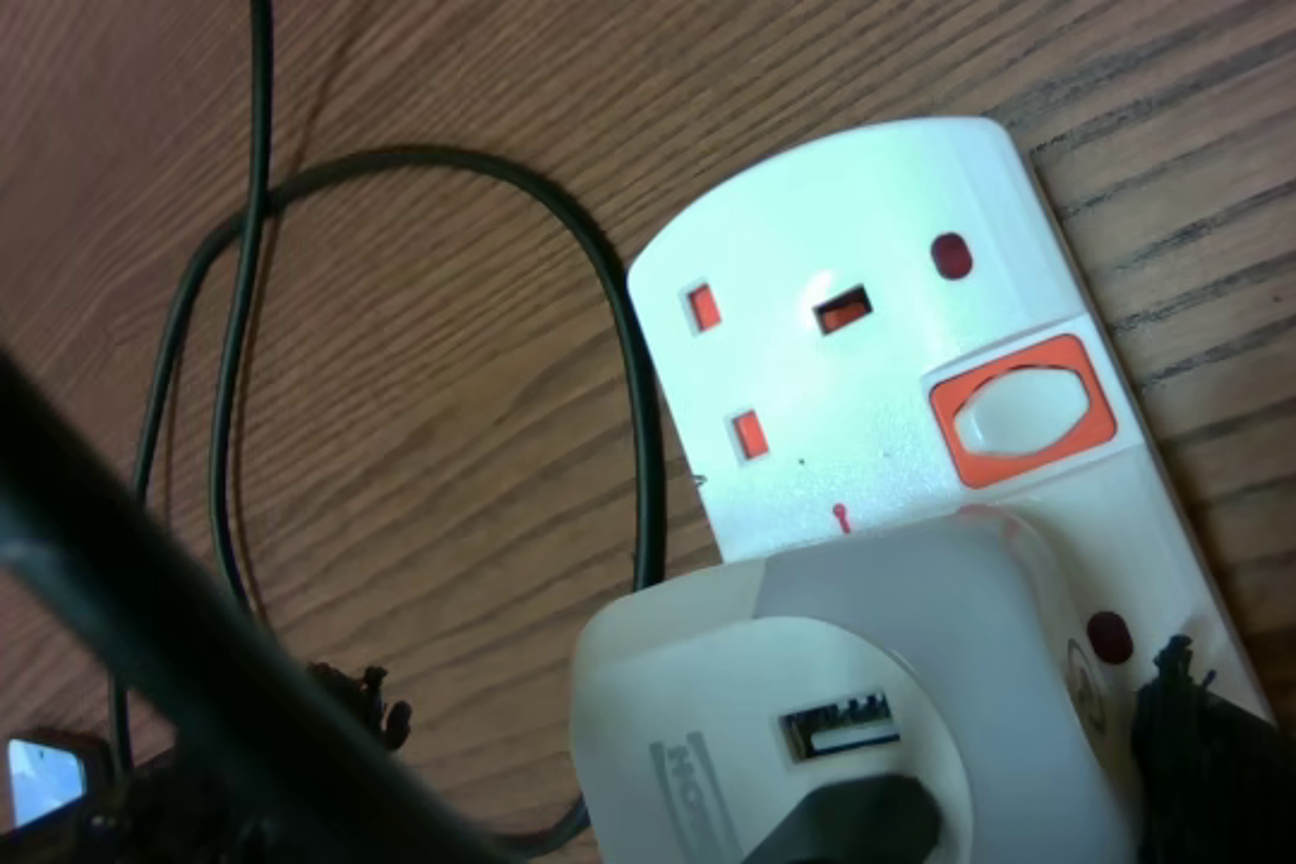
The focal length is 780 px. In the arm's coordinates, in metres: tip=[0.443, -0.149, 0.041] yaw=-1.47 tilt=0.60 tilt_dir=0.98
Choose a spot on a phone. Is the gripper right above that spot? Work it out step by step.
Phone: pixel (56, 759)
Spot straight below the gripper: (759, 714)
Offset right in the picture ≈ -0.334 m
Offset up in the picture ≈ -0.108 m
Picture right, in the arm's axes = (cos(yaw), sin(yaw)) = (cos(-1.47), sin(-1.47)) = (0.101, -0.995)
Picture up, in the arm's axes = (-sin(yaw), cos(yaw)) = (0.995, 0.101)
Move = offset right * picture right + offset up * picture up = -0.334 * (0.101, -0.995) + (-0.108) * (0.995, 0.101) = (-0.141, 0.321) m
New position = tip + move = (0.443, -0.149) + (-0.141, 0.321) = (0.302, 0.172) m
Distance to move = sqrt((-0.141)^2 + 0.321^2) = 0.351 m
Lined up (within 0.02 m)? 0.351 >= 0.02, so no
